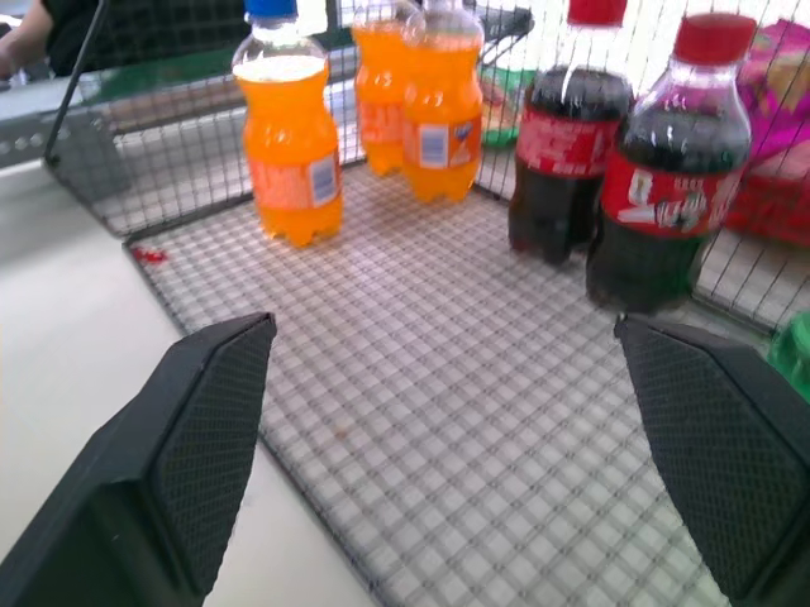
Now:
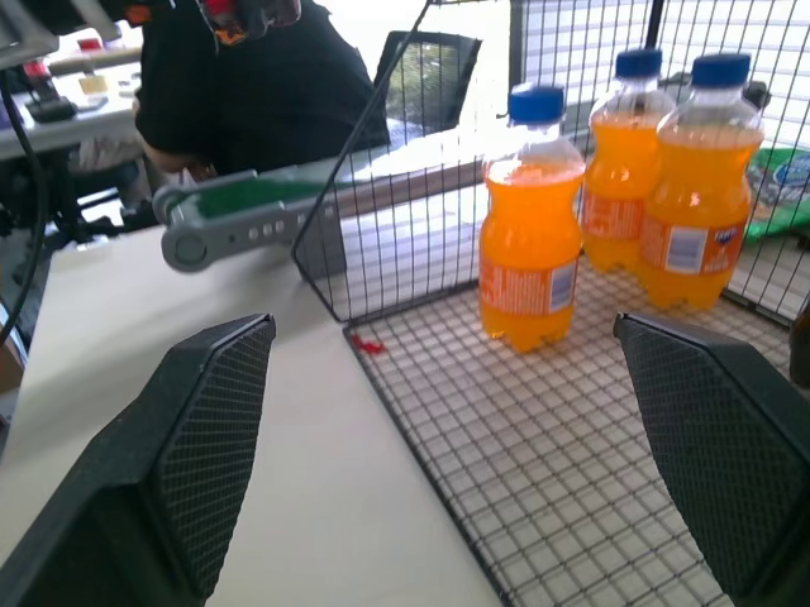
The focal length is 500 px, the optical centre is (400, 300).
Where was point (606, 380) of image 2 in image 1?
[375, 268]
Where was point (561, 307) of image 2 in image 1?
[326, 201]
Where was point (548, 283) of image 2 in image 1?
[308, 177]
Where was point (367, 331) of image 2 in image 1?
[148, 244]
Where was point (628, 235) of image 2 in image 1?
[395, 139]
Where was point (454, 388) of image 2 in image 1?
[236, 289]
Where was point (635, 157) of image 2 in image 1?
[392, 63]
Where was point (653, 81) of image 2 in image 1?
out of view
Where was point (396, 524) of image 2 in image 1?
hidden
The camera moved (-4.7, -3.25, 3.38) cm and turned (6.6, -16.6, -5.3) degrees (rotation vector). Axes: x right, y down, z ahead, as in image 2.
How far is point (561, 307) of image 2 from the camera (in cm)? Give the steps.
Same point in image 1: (326, 201)
Lens distortion: small
Corrected for the turn = (326, 201) rotated by (-6.6, 16.6, 5.3) degrees = (479, 260)
Shift in x = 479 - 561 = -82 px
Pixels from centre = 479 - 400 = 79 px
Depth = (focal length * move right - pixels from centre * move ahead) / shift = (500 * (-4.7) - 79 * 3.38) / (-82) = (-2350 - 267.02) / (-82) = -2617.02 / (-82) = 31.9 cm
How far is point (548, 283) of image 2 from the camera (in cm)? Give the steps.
Same point in image 1: (308, 177)
Lens distortion: small
Corrected for the turn = (308, 177) rotated by (-6.6, 16.6, 5.3) degrees = (463, 237)
Shift in x = 463 - 548 = -85 px
Pixels from centre = 463 - 400 = 63 px
Depth = (focal length * move right - pixels from centre * move ahead) / shift = (500 * (-4.7) - 63 * 3.38) / (-85) = (-2350 - 212.94) / (-85) = -2562.94 / (-85) = 30.2 cm
